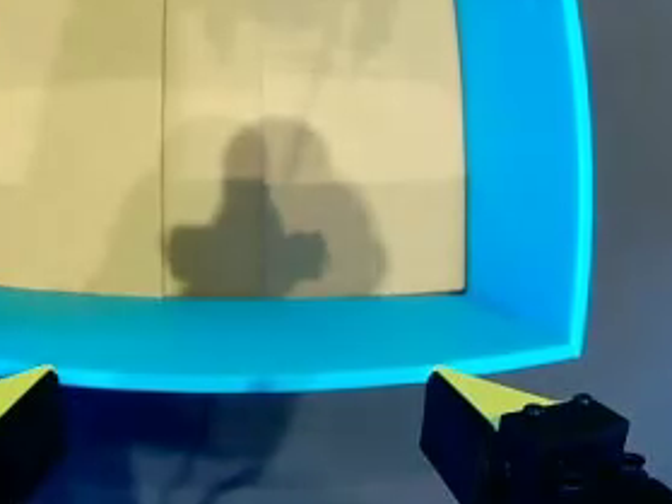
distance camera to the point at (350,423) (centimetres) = 37
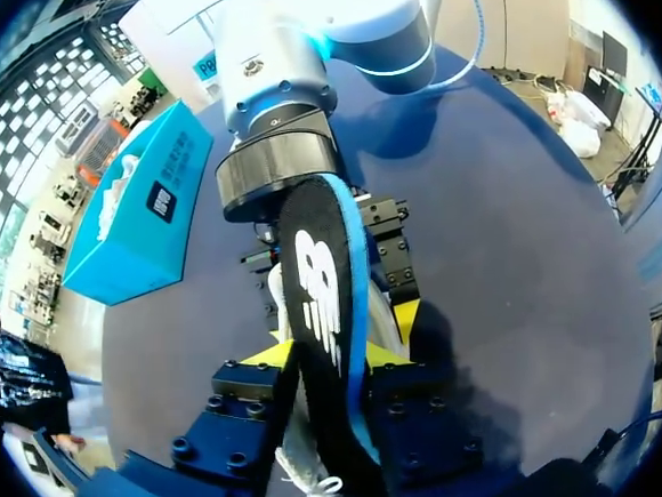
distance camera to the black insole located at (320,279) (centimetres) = 9
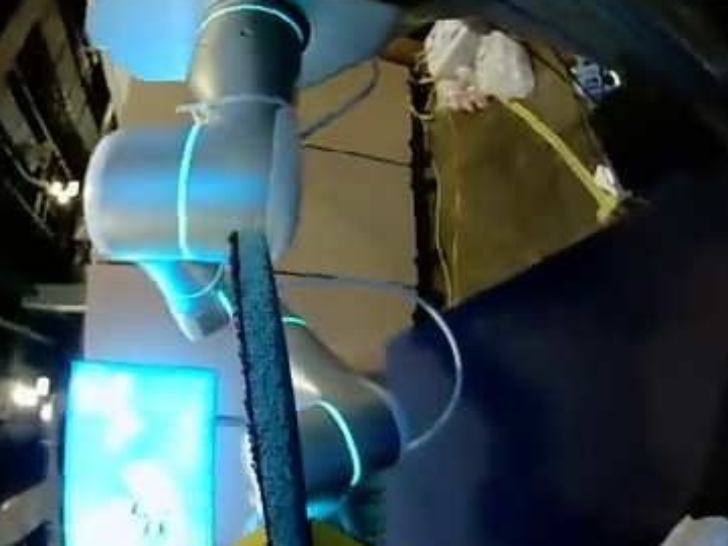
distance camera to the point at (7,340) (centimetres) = 464
